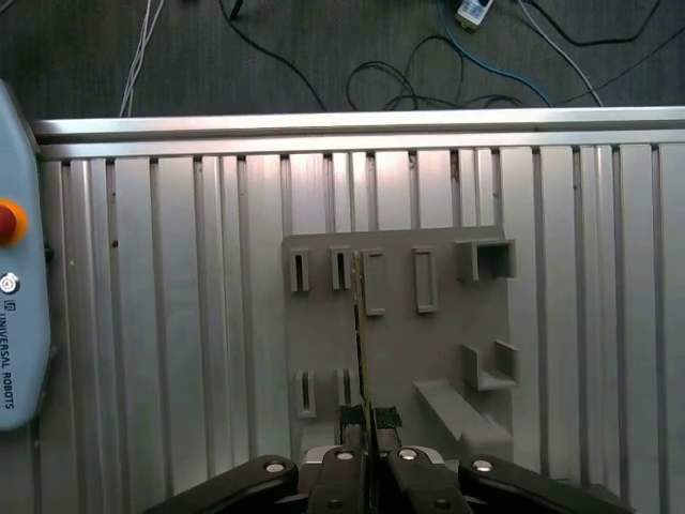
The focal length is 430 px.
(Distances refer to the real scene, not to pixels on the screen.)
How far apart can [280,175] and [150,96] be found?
3.329 feet

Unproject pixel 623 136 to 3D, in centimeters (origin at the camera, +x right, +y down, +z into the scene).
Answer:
(27.2, -12.2, 40.4)

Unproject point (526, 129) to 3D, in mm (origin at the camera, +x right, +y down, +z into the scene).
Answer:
(179, -129, 406)

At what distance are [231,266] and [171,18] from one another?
1132 mm

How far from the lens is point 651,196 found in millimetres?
407

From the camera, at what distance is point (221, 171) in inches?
15.41

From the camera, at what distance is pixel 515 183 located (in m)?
0.402

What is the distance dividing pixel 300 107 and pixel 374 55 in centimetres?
26.2

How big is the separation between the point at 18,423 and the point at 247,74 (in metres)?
1.082

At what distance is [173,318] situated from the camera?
38.8cm

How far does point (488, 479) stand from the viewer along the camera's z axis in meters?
0.101

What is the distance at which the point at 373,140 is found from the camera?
394 millimetres

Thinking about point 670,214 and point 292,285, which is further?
point 670,214

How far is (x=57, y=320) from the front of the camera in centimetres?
38.3

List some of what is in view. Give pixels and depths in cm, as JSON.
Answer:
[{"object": "dark floor", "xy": [269, 63], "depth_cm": 120.1}]

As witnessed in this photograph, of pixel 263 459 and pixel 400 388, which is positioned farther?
pixel 400 388

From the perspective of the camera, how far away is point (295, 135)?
1.294 feet

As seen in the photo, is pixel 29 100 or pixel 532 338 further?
pixel 29 100
